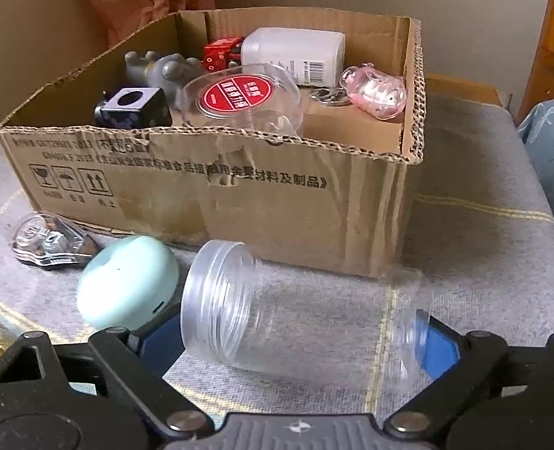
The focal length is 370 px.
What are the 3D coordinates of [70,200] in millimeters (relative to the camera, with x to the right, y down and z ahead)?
(-130, -15, 215)

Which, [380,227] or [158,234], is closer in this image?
[380,227]

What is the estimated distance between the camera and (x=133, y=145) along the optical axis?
0.166m

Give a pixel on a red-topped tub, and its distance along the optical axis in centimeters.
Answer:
(241,100), 21.8 centimeters

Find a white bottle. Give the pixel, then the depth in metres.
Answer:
(294, 55), 0.297 metres

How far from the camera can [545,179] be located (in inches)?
18.85

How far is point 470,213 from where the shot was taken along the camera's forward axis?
22.2 cm

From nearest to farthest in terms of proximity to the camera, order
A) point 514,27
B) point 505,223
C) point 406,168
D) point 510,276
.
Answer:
point 406,168
point 510,276
point 505,223
point 514,27

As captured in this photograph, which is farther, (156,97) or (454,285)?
(156,97)

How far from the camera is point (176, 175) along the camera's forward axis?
17.2cm

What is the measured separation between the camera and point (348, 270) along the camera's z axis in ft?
0.607

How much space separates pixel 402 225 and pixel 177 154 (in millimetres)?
102

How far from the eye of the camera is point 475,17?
66.4 centimetres

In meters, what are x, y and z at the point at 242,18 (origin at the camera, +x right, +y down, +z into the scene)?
(-0.038, -0.208, 0.343)

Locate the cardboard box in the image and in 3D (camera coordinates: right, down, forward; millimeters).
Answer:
[261, 190], at (-7, -15, 163)

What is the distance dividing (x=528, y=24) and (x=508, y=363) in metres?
0.877

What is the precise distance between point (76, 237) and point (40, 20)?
1.955 ft

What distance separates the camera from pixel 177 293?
19.1 cm

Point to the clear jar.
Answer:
(303, 311)

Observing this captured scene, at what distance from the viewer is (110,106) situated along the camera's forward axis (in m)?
0.216

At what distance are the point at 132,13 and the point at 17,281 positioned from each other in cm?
61.1
